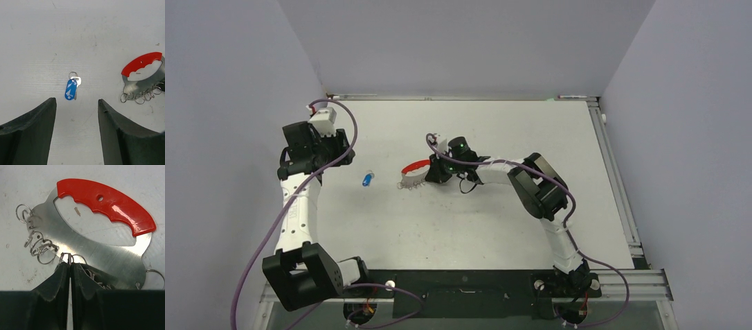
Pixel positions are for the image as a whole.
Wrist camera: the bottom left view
* **the surface at (97, 222) distance from viewpoint:** 0.15 m
* **the surface at (80, 223) z distance from camera:** 0.16 m
* **more distant of the surface at (31, 272) / the surface at (94, 208):** the surface at (31, 272)
